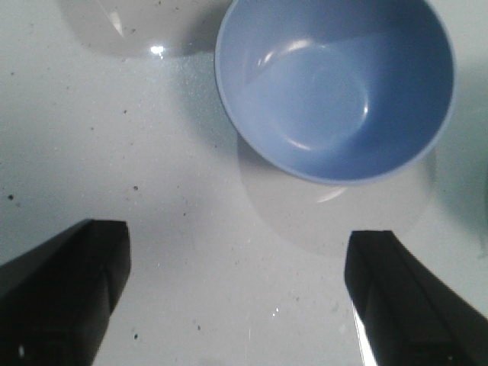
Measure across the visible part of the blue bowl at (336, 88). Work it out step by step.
True size ≈ 12.8 cm
Edges: (219, 92), (453, 92)
Size in pixels = 453 - 219 = 234 px
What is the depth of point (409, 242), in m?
0.24
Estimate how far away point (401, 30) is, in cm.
23.4
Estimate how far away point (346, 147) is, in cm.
25.1
